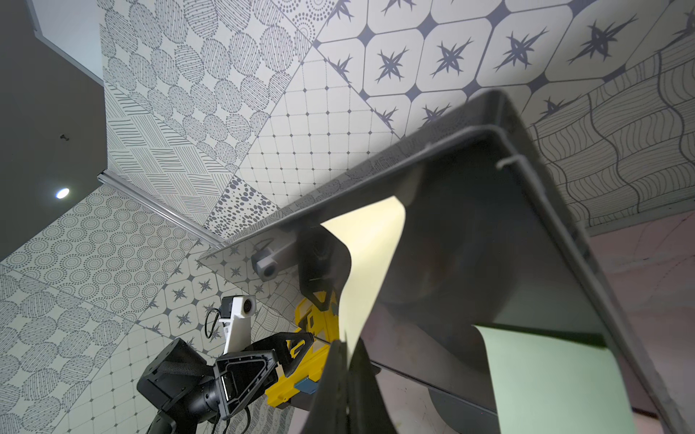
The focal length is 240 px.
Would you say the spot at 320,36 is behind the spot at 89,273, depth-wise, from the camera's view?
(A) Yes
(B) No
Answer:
(B) No
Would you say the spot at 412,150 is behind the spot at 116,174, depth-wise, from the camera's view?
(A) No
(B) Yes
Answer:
(A) No
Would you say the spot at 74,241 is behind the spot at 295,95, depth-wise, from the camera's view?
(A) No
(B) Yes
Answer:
(B) Yes
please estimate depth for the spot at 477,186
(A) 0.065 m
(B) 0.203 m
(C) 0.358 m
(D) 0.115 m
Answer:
(A) 0.065 m
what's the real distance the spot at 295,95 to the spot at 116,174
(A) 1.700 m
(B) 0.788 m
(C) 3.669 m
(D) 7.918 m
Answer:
(B) 0.788 m
